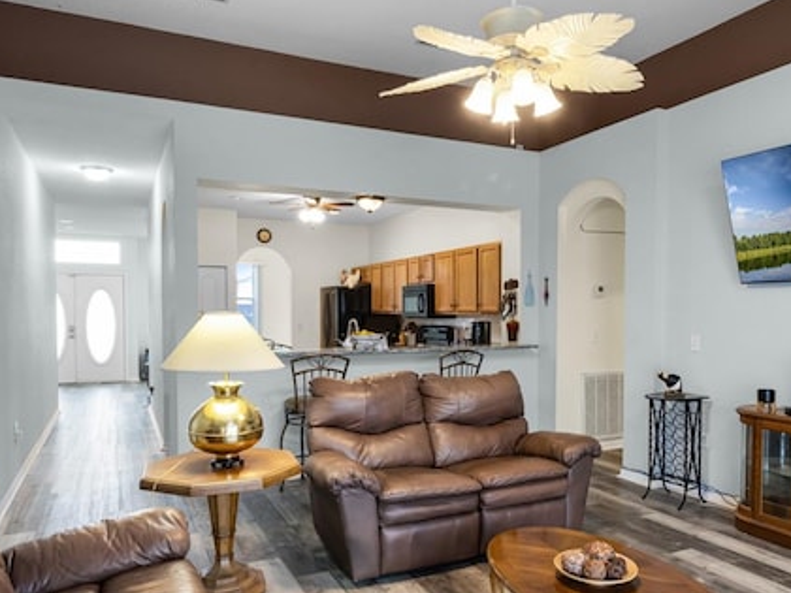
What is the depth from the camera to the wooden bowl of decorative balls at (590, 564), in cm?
222.3
